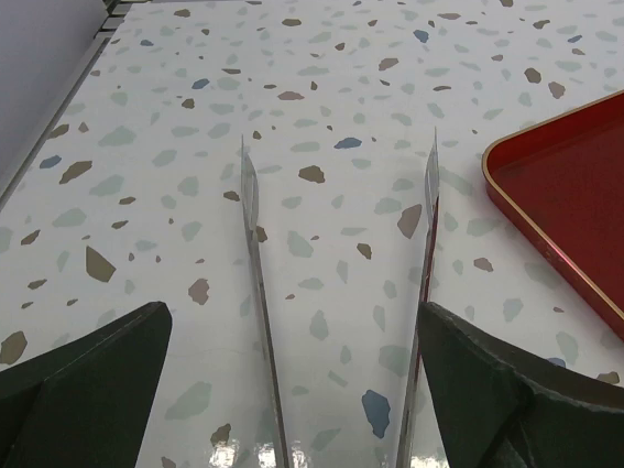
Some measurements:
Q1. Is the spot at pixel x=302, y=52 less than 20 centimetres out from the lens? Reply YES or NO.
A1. NO

